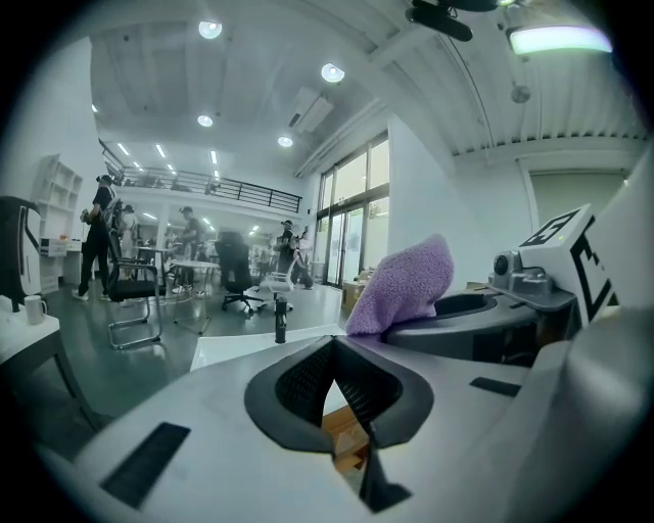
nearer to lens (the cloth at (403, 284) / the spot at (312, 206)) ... The cloth at (403, 284)
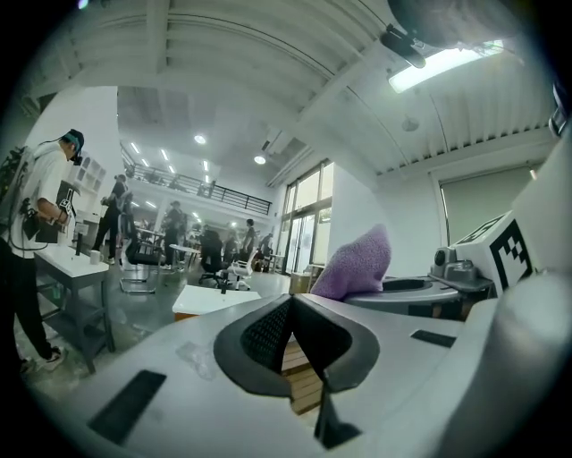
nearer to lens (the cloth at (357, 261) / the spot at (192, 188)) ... The cloth at (357, 261)
